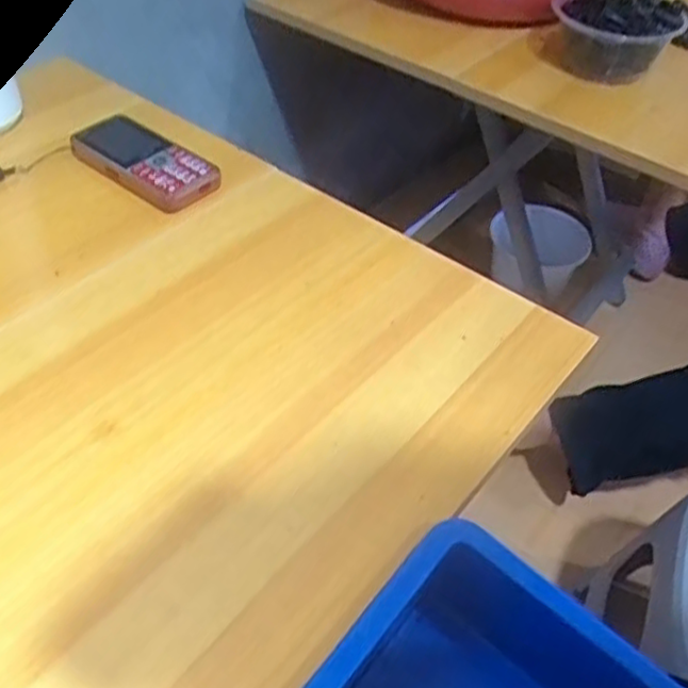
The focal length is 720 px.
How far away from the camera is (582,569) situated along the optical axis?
37.42 inches

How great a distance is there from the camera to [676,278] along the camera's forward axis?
1.33 meters

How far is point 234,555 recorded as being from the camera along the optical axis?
1.211 feet

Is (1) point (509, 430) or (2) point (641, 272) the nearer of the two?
(1) point (509, 430)

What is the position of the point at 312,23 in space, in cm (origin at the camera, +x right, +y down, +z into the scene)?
(-3.7, -38.1, 86.1)

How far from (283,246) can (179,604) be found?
0.925 ft

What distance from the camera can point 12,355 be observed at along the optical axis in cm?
45.3

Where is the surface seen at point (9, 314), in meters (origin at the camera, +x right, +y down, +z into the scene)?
(-0.223, -0.020, 0.482)

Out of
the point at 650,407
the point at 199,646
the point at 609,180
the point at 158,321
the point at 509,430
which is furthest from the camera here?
the point at 609,180

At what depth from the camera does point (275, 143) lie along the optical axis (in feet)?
3.52

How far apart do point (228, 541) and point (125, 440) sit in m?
0.09

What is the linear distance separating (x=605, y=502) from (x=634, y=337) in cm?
43.2

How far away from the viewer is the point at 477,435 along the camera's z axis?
1.428 feet

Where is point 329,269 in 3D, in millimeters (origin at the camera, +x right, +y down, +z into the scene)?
(-11, -54, 529)

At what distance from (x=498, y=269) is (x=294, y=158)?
402 millimetres

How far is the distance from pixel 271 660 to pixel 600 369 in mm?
1130

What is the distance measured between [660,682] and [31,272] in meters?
0.46

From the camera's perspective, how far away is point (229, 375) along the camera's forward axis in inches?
18.20

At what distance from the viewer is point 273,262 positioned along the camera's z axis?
0.53 m

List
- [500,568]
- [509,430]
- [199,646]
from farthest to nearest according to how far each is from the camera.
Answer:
[509,430] > [500,568] > [199,646]

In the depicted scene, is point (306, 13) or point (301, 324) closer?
point (301, 324)

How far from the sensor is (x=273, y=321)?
1.619 feet

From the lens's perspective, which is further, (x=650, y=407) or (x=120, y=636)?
(x=650, y=407)
